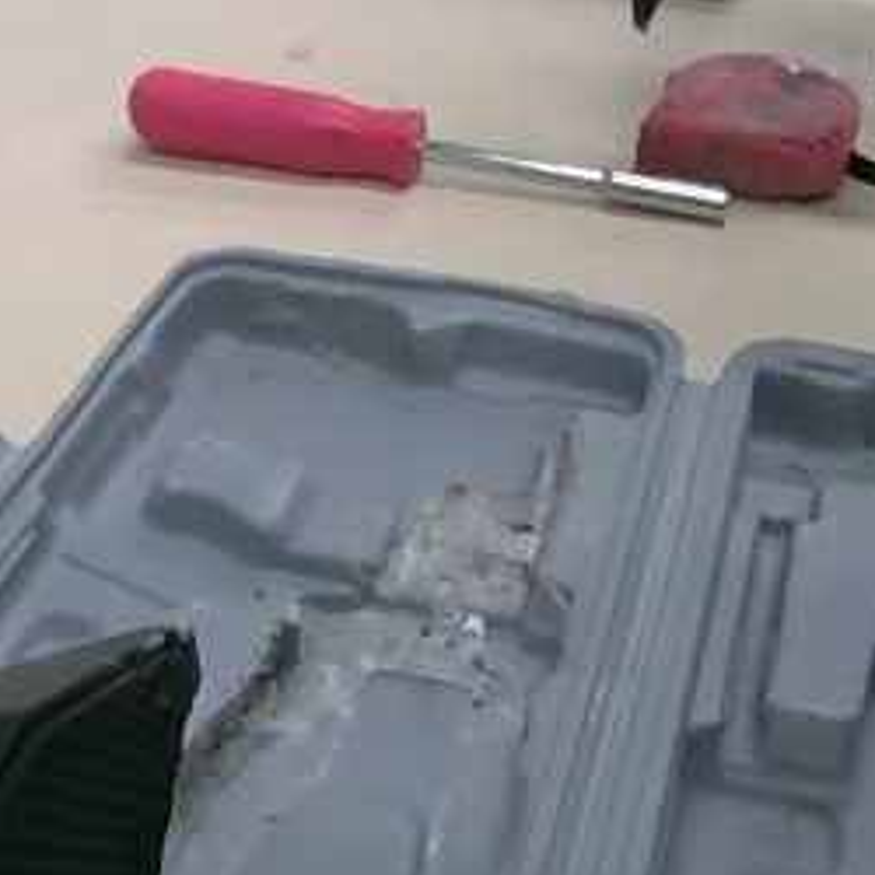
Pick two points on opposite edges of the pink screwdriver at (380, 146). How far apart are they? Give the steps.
Actual span ~ 17.1 cm
Edges: (132, 105), (725, 204)
Span in pixels = sqrt((725 - 132)**2 + (204 - 105)**2) = 601 px
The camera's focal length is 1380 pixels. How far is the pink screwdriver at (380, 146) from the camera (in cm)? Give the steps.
Distance = focal length * actual span / span in pixels = 1380 * 17.1 / 601 = 39.3 cm
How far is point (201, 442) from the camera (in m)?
0.27
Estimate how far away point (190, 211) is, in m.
0.38
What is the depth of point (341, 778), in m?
0.23
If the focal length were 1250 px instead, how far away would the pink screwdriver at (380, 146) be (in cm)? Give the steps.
Distance = focal length * actual span / span in pixels = 1250 * 17.1 / 601 = 35.6 cm
